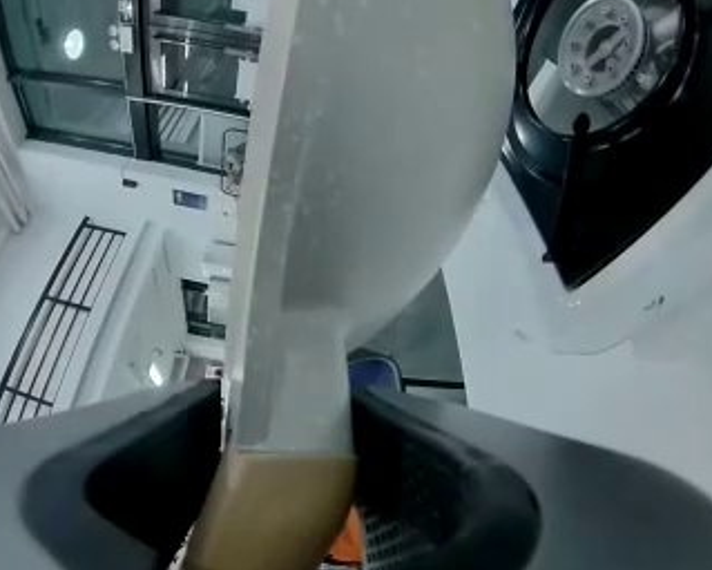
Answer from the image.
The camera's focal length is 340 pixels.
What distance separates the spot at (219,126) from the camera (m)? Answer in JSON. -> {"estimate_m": 3.17}
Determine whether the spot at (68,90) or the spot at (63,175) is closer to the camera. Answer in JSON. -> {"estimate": "spot at (68,90)"}
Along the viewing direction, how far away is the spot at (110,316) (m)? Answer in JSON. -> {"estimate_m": 3.34}
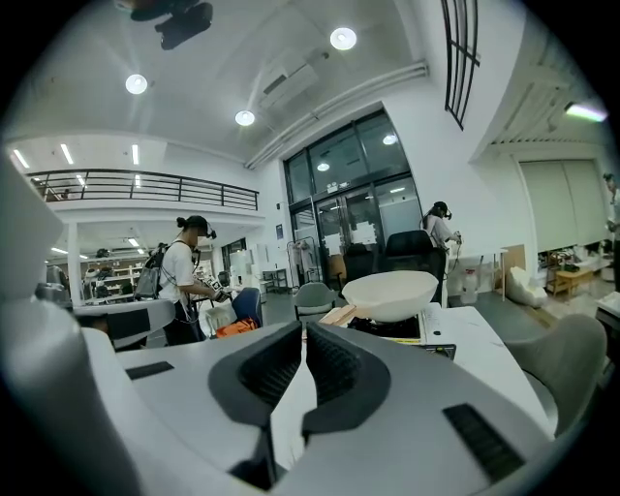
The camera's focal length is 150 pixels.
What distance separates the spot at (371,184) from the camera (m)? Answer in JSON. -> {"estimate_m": 3.01}
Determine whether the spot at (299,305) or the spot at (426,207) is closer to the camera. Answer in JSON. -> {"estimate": "spot at (299,305)"}
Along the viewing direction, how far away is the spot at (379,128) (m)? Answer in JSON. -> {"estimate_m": 2.76}
